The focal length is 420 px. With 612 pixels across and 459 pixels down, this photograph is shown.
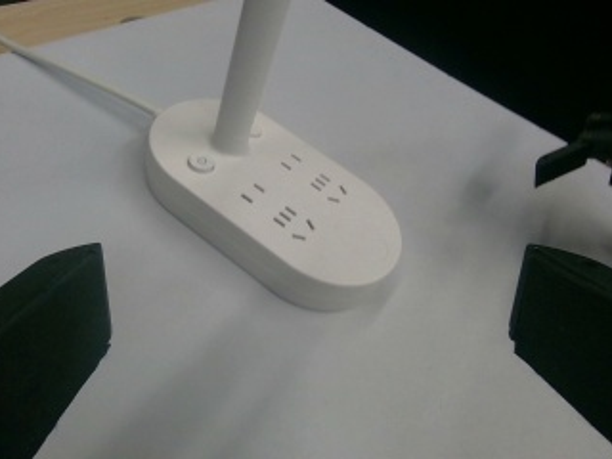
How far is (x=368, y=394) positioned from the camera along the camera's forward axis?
0.227 m

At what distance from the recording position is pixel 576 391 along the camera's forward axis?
77 mm

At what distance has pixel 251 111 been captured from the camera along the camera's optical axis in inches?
9.47

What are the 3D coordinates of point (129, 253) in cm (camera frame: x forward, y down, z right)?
(22.7, 1.4, -10.0)

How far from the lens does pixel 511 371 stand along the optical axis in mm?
273

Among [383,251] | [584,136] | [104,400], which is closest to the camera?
[104,400]

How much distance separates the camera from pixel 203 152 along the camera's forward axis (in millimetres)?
255

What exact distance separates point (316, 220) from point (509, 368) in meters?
0.156

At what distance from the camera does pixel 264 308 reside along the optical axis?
0.777 ft

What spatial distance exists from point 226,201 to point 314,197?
0.058 meters

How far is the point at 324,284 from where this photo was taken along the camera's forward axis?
226 millimetres

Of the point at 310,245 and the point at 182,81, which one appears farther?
the point at 182,81

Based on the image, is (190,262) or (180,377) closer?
(180,377)

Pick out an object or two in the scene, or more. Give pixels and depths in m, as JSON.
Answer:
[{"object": "round power button", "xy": [199, 163], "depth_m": 0.245}]

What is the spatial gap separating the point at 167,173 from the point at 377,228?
0.132 metres

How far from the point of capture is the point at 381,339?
0.830 feet

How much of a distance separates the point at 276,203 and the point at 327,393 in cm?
11.0

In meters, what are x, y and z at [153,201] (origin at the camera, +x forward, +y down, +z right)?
(0.256, -0.018, -0.097)
